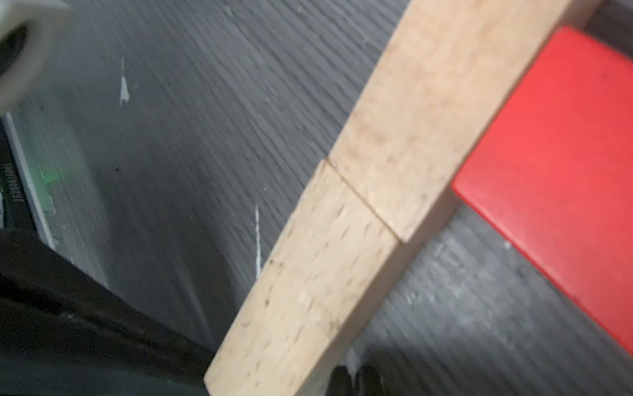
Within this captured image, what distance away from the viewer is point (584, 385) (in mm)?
67

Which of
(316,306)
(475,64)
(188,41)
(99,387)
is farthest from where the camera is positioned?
(188,41)

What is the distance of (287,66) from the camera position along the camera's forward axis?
0.11m

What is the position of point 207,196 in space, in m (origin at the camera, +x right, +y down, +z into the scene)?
(-0.036, -0.001, 0.140)

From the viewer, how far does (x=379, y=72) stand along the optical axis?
0.238ft

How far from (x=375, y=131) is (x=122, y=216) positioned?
14.3 cm

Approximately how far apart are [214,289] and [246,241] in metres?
0.02

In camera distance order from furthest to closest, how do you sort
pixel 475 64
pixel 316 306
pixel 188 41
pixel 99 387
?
pixel 188 41
pixel 99 387
pixel 316 306
pixel 475 64

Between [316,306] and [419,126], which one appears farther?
[316,306]

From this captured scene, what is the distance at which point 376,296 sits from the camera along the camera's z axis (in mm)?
88

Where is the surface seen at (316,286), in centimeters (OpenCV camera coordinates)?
(0.0, 1.7, 8.9)

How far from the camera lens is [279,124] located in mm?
113

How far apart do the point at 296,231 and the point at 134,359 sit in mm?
61

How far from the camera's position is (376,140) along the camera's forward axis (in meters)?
0.07

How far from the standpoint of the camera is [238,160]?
0.416 ft

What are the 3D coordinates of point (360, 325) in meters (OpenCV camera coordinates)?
(0.010, 0.026, 0.093)

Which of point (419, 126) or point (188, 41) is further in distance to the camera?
point (188, 41)

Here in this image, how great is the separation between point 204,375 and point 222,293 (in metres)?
0.02

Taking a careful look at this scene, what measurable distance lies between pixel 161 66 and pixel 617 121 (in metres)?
0.15

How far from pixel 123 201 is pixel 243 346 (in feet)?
0.34

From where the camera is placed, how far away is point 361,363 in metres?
0.10

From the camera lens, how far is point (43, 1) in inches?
3.52
